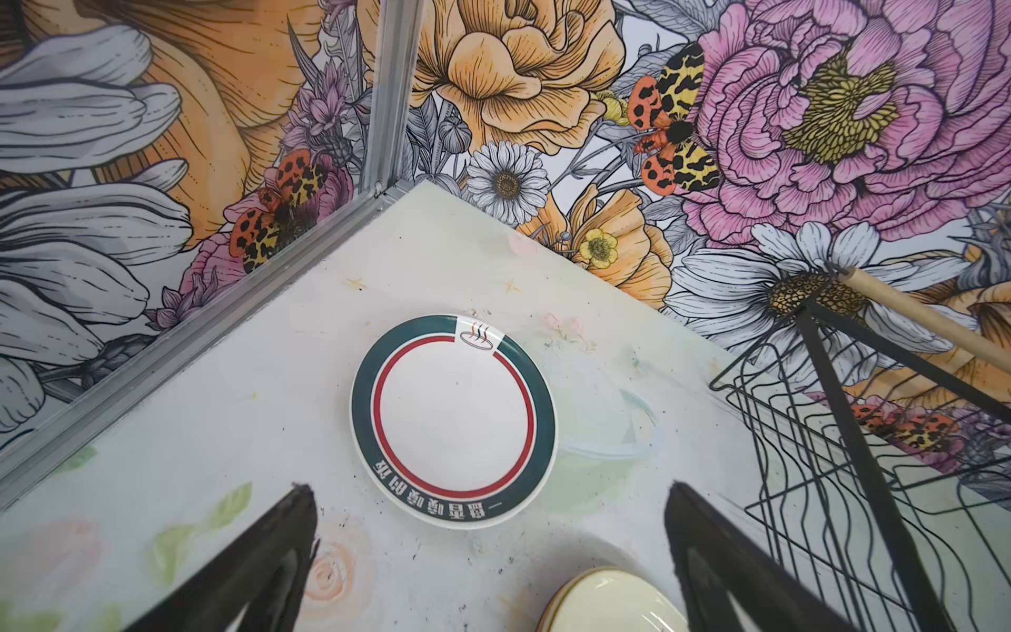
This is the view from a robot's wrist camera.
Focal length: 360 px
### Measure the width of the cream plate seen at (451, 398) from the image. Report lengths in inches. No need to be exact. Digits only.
7

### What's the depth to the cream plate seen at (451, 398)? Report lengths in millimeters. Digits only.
317

